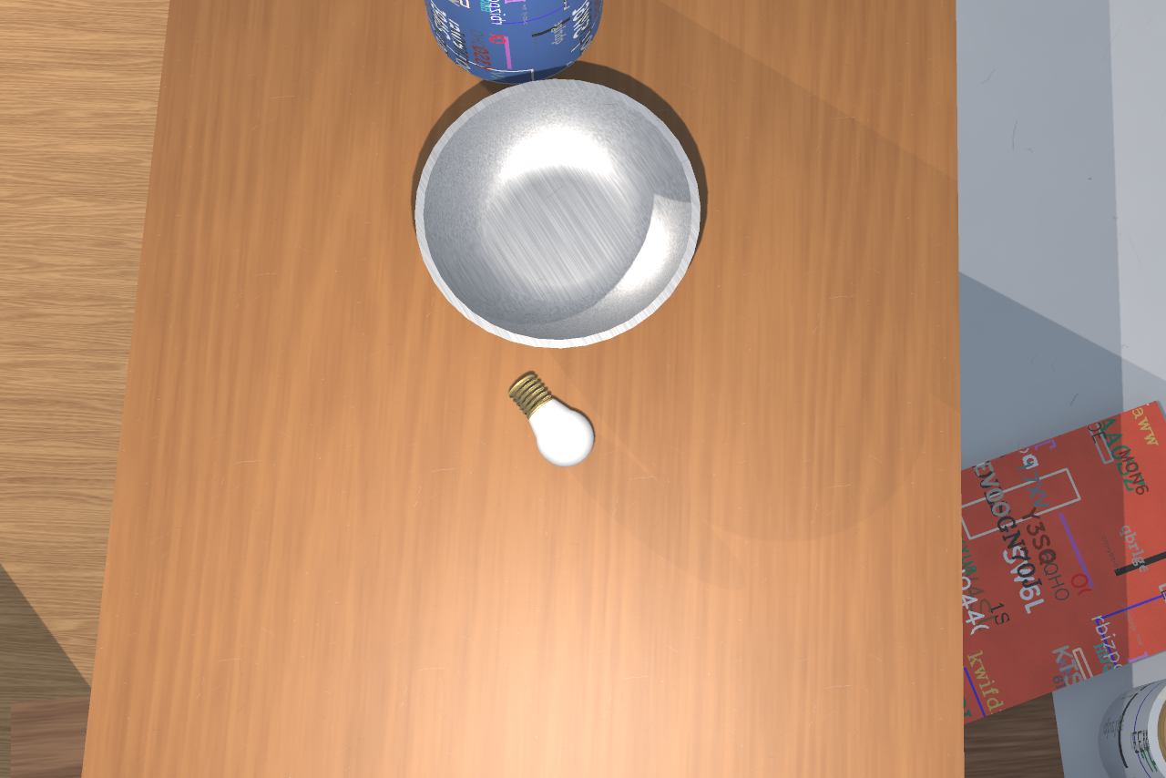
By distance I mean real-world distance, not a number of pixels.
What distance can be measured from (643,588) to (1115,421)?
507 millimetres

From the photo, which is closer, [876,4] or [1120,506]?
[876,4]

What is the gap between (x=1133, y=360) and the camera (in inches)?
40.66

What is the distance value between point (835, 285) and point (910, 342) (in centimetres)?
3.4

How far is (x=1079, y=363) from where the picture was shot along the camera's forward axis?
40.66 inches

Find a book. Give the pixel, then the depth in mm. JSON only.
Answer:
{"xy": [1063, 560], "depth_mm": 992}

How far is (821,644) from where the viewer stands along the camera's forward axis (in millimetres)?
594

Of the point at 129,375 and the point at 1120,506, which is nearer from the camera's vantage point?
the point at 129,375

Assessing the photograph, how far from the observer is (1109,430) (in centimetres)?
101.1

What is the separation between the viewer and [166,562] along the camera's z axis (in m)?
0.60

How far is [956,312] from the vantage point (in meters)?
0.62

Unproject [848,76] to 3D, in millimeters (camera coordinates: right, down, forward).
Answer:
(99, -116, 647)

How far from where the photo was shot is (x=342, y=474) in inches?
24.03

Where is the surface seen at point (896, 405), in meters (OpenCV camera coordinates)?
(0.111, 0.006, 0.615)

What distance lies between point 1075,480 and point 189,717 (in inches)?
23.30

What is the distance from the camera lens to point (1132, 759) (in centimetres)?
91.4

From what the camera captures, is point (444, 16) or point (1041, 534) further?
point (1041, 534)

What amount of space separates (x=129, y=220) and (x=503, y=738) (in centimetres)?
126.2
